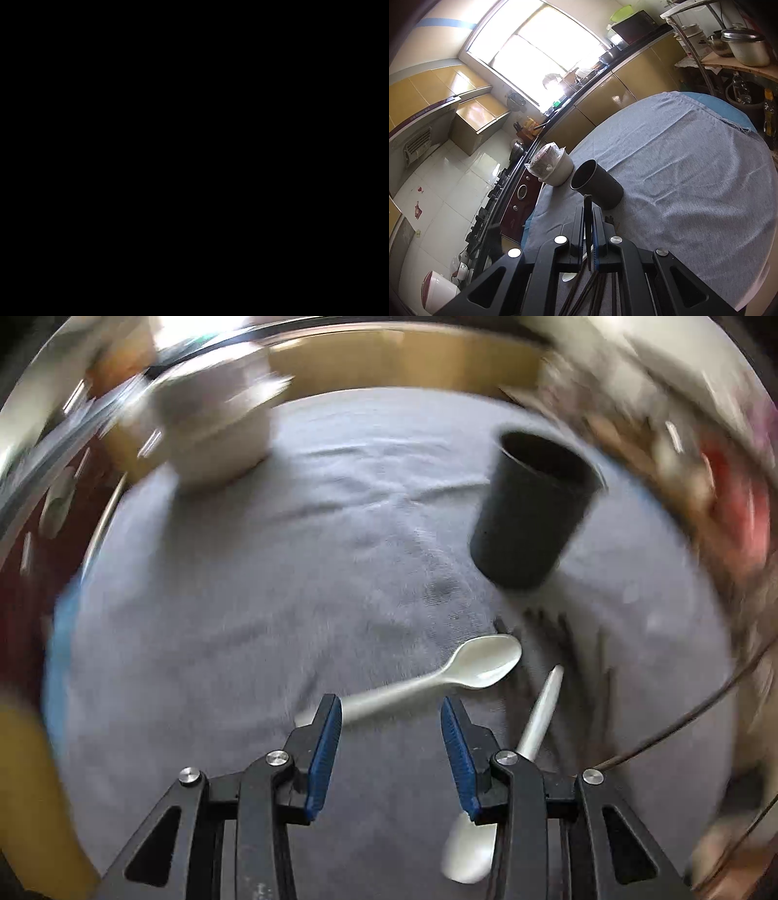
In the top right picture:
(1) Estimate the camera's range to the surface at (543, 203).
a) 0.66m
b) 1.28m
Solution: a) 0.66m
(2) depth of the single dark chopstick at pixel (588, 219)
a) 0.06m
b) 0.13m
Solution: b) 0.13m
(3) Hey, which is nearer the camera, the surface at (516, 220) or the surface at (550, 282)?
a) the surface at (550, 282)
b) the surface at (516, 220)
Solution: a) the surface at (550, 282)
